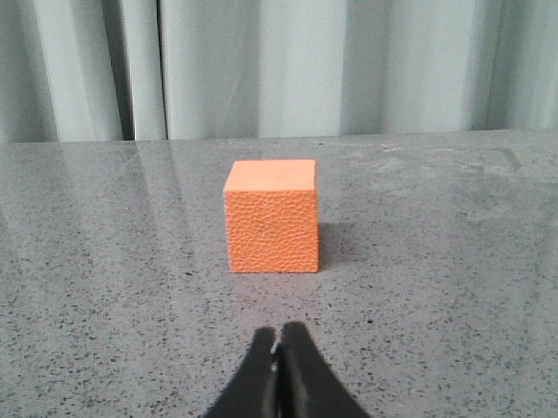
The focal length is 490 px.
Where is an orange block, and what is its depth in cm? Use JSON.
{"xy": [273, 214], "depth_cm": 31.0}
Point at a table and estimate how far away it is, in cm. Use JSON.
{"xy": [481, 300], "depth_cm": 29.5}
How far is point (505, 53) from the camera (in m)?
0.625
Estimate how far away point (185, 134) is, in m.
0.652
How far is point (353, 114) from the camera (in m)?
0.645
